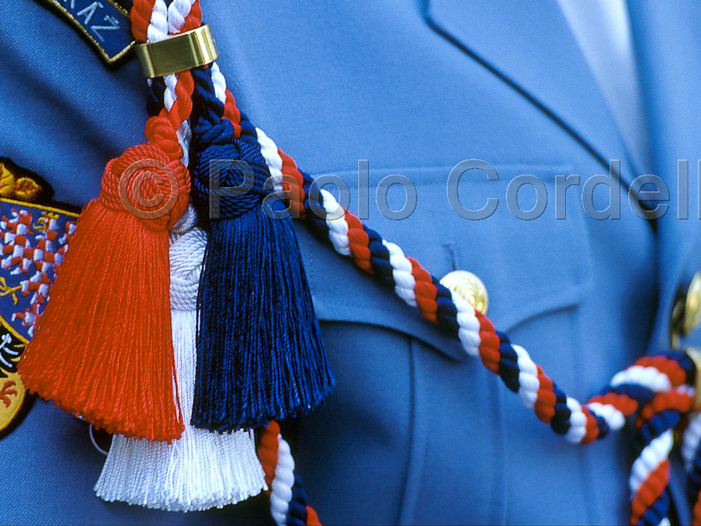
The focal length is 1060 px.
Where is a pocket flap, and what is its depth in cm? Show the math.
Pixel: (459, 243)
Endpoints: (306, 262), (585, 239)
Apparent span = √((585 - 306)² + (262 - 239)²) = 280 px
Actual span ≈ 10.8 cm
Depth = focal length · actual span / apparent span = 1060 · 10.8 / 280 = 40.9 cm
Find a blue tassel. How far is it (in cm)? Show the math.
Pixel: (246, 287)
Endpoints: (202, 70), (268, 419)
Apparent span = √((268 - 202)² + (419 - 70)²) = 355 px
Actual span ≈ 12.1 cm
Depth = focal length · actual span / apparent span = 1060 · 12.1 / 355 = 36.1 cm
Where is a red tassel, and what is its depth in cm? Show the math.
Pixel: (116, 304)
Endpoints: (99, 426), (142, 145)
Apparent span = √((142 - 99)² + (426 - 145)²) = 284 px
Actual span ≈ 9.4 cm
Depth = focal length · actual span / apparent span = 1060 · 9.4 / 284 = 35.1 cm
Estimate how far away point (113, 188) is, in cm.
35.1
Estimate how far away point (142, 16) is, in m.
0.36
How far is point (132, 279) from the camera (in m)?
0.35
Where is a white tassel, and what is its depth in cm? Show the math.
Pixel: (194, 451)
Endpoints: (179, 509), (192, 216)
Apparent span = √((192 - 179)² + (509 - 216)²) = 293 px
Actual span ≈ 10.1 cm
Depth = focal length · actual span / apparent span = 1060 · 10.1 / 293 = 36.5 cm
